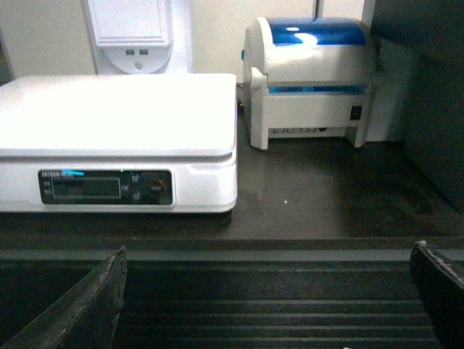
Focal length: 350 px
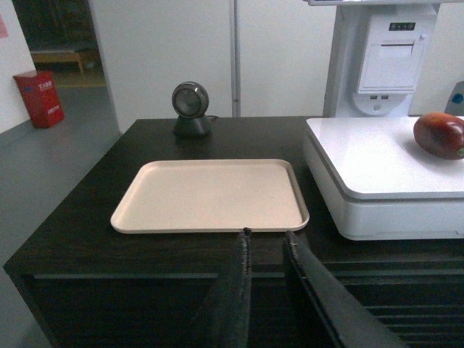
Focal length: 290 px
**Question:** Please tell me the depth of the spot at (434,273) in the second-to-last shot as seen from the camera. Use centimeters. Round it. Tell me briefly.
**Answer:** Looks like 9 cm.

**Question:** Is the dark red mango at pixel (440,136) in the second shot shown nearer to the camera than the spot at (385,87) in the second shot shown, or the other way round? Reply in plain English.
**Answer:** Closer: the dark red mango at pixel (440,136) in the second shot shown

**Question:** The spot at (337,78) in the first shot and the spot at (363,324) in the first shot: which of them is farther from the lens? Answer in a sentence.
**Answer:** The farther one is the spot at (337,78) in the first shot.

